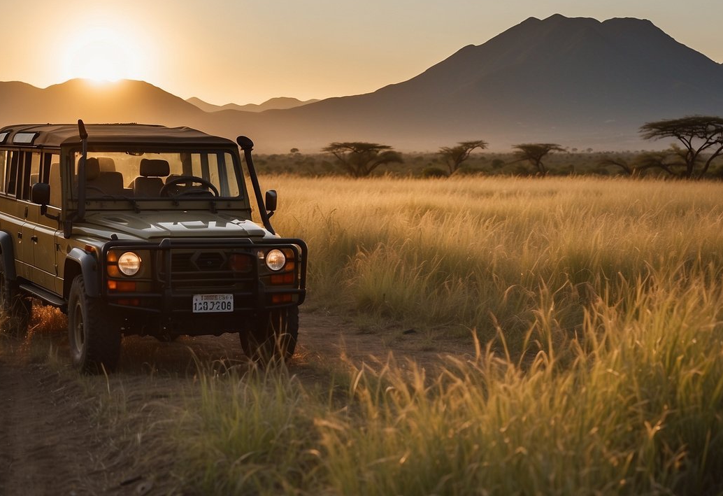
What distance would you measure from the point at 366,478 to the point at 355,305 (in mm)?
7021

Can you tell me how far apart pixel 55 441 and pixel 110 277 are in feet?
4.74

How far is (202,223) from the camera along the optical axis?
24.1ft

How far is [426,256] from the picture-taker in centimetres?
1185

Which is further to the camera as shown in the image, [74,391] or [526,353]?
[526,353]

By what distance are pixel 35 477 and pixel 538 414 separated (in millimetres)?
2666

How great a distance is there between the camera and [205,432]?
4.74 meters

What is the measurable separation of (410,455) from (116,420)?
2463 millimetres

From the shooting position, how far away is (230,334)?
30.9 ft

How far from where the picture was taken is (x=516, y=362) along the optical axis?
8027mm

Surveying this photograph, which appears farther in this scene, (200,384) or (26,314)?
(26,314)

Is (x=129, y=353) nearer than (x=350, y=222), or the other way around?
(x=129, y=353)

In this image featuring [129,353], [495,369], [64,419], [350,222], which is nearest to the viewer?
[495,369]

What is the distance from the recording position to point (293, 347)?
768 cm

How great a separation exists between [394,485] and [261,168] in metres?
52.0

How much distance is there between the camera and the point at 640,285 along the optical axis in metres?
7.68

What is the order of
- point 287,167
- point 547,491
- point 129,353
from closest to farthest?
point 547,491 < point 129,353 < point 287,167

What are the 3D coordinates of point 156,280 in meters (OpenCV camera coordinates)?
(-1.46, 0.23, 6.82)

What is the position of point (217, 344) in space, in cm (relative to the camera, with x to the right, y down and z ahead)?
(-132, 88, 882)

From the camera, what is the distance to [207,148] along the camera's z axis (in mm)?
8201

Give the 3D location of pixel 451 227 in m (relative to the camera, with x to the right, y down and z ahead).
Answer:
(1.21, -0.28, 12.97)

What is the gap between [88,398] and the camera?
6462mm

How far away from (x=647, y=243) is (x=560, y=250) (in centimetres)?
105
